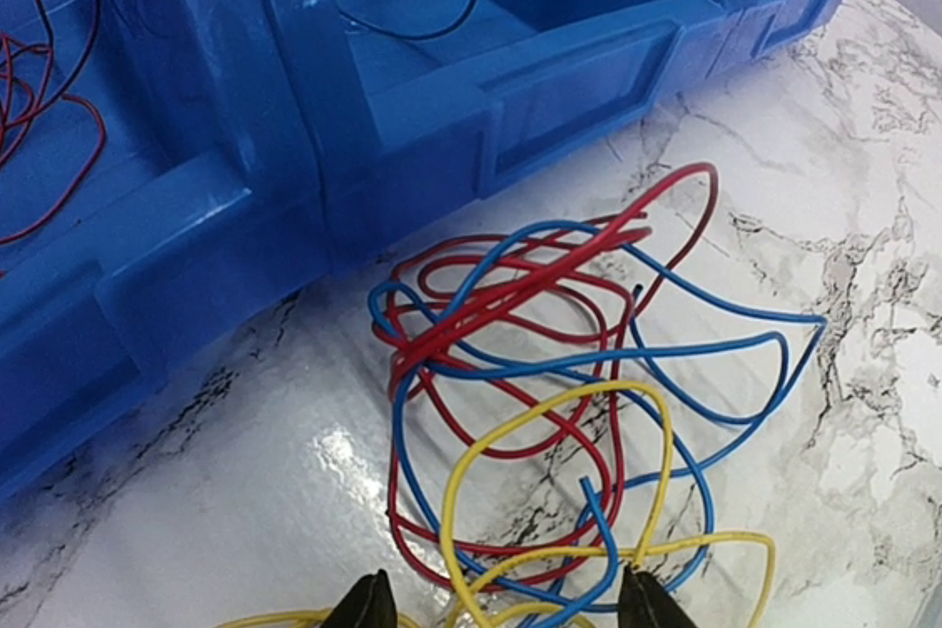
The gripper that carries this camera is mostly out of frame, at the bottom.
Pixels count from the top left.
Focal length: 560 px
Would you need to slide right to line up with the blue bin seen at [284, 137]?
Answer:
no
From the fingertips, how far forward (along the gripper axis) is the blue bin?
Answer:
2 cm
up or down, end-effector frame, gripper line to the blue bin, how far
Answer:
8 cm up
